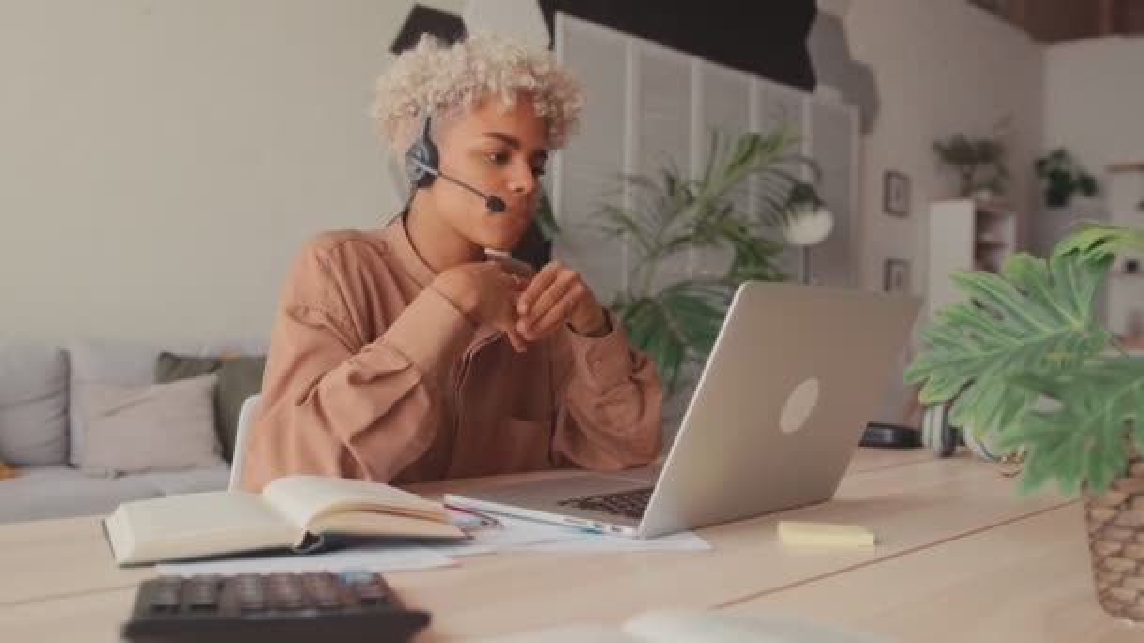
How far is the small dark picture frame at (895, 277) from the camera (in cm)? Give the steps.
Opposite edges: (896, 258), (896, 292)
Physical size ≈ 21.5 cm
Size in the image = 292 - 258 = 34 px
Focal length ≈ 1120 px
Depth = focal length * physical size / size in the image = 1120 * 21.5 / 34 = 708.2 cm
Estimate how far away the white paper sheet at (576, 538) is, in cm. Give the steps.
Opposite edges: (442, 548), (710, 545)
Physical size ≈ 26.3 cm
Size in the image = sqrt((710 - 442)^2 + (548 - 545)^2) = 268 px
Depth = focal length * physical size / size in the image = 1120 * 26.3 / 268 = 109.9 cm
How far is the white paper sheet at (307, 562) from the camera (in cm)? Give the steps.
Opposite edges: (155, 566), (454, 560)
Physical size ≈ 26.0 cm
Size in the image = sqrt((454 - 155)^2 + (566 - 560)^2) = 299 px
Depth = focal length * physical size / size in the image = 1120 * 26.0 / 299 = 97.4 cm
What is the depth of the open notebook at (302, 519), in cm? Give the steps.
Opposite edges: (105, 532), (439, 503)
Physical size ≈ 30.2 cm
Size in the image = sqrt((439 - 105)^2 + (532 - 503)^2) = 335 px
Depth = focal length * physical size / size in the image = 1120 * 30.2 / 335 = 101.0 cm
